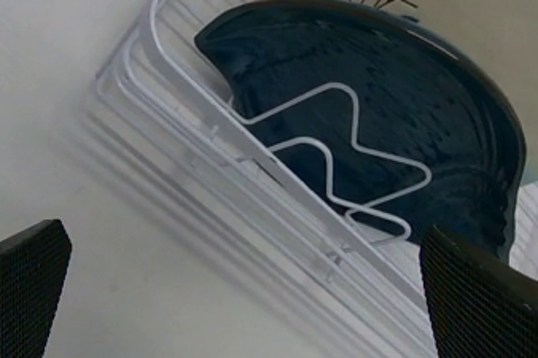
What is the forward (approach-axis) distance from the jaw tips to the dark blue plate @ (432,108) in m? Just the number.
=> 0.121
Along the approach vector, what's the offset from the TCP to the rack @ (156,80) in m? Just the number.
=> 0.170
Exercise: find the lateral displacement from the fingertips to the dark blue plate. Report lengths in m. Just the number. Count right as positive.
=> 0.081
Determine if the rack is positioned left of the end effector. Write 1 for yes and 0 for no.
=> 1
